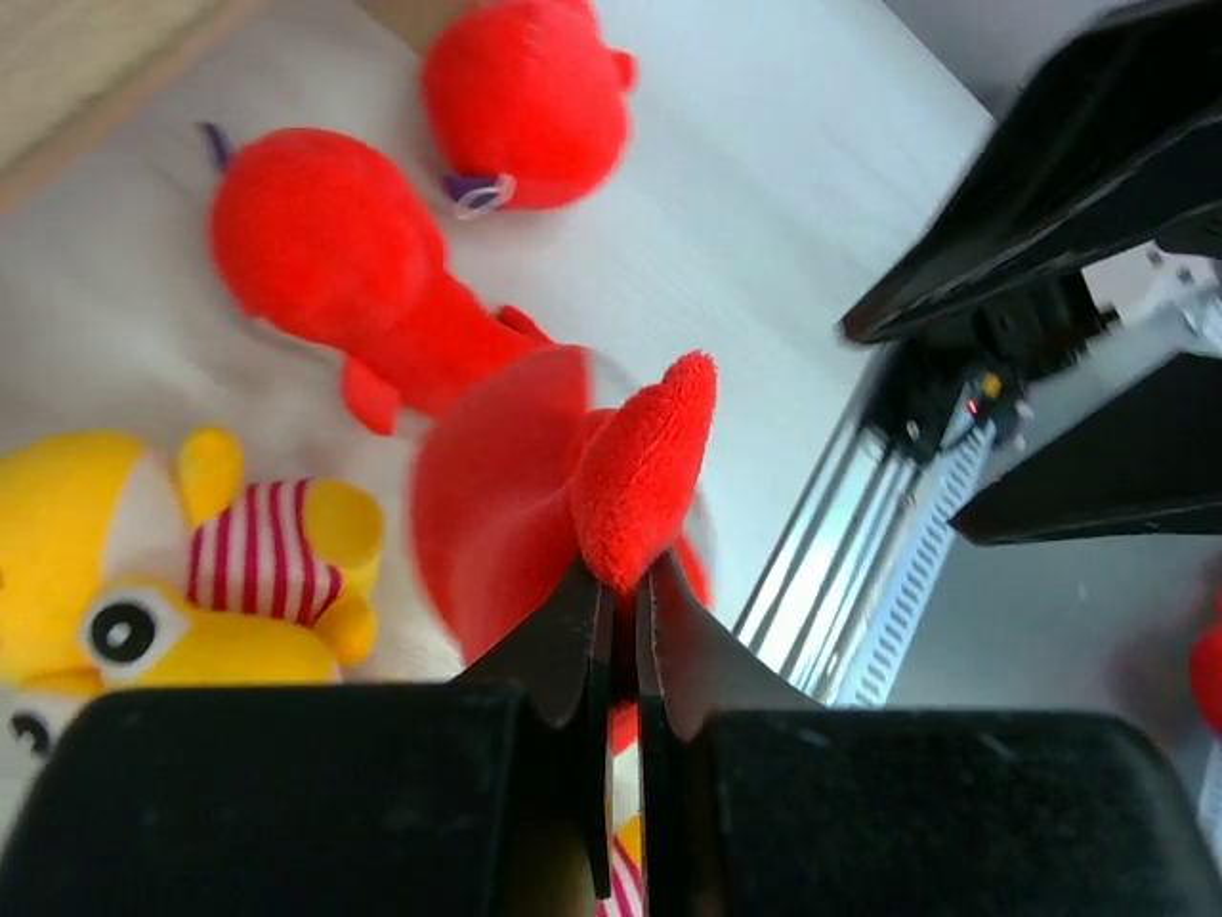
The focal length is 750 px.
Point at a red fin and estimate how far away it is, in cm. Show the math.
Location: (646, 459)
Opposite edges: (600, 431), (694, 493)
Apparent size = √((694 - 600)² + (493 - 431)²) = 113 px
True size ≈ 1.9 cm
Depth = focal length × true size / apparent size = 750 × 1.9 / 113 = 12.6 cm
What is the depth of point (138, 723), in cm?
3.3
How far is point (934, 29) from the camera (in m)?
0.698
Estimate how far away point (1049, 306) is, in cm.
48.4
